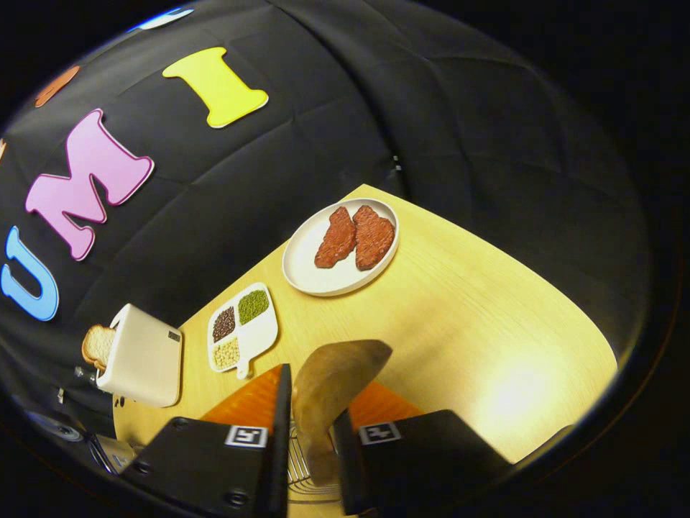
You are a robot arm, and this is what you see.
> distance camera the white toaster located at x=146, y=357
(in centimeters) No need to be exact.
~27cm
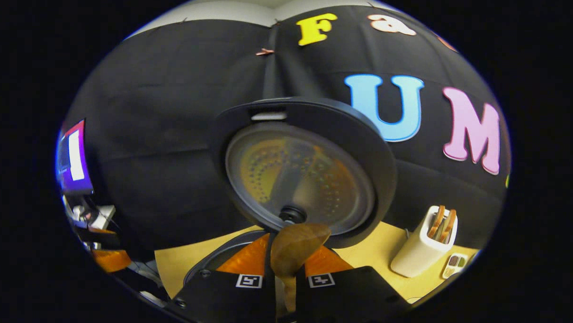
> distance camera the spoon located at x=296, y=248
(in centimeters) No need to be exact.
~8cm
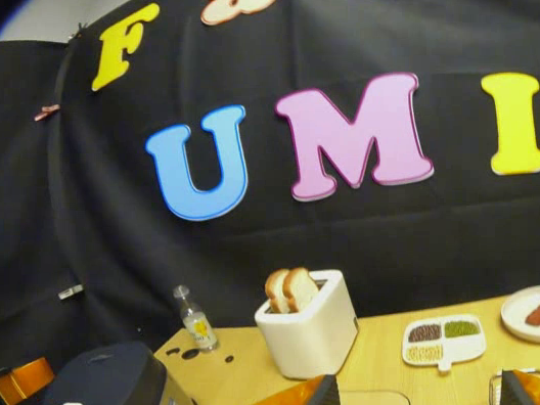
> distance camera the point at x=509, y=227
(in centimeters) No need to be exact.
~69cm
